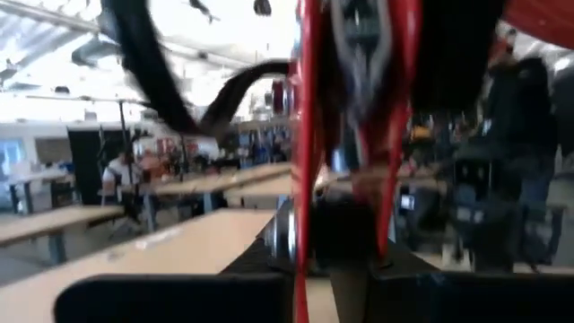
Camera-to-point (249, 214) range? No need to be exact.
That's 1.4 meters.
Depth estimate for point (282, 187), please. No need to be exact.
Close to 2.4 meters.
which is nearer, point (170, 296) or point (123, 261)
Point (170, 296).
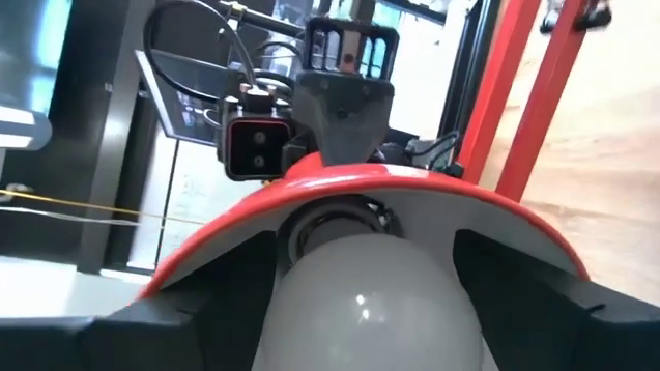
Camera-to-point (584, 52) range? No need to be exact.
That's 0.4 meters.
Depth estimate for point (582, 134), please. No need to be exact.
Close to 0.4 meters.
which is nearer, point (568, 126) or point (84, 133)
Point (568, 126).
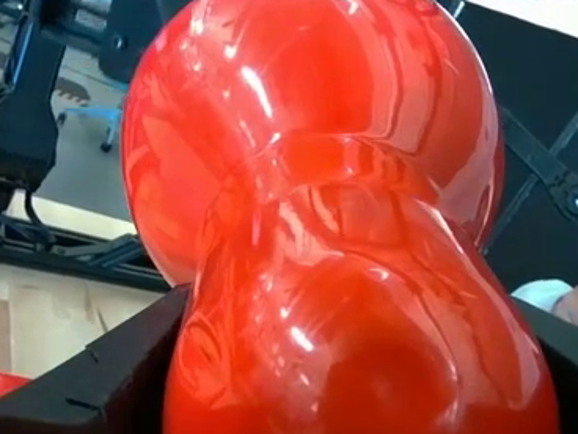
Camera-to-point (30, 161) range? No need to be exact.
That's 0.5 meters.
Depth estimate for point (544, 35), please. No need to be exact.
Close to 2.1 meters.
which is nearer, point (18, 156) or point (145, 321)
Point (145, 321).
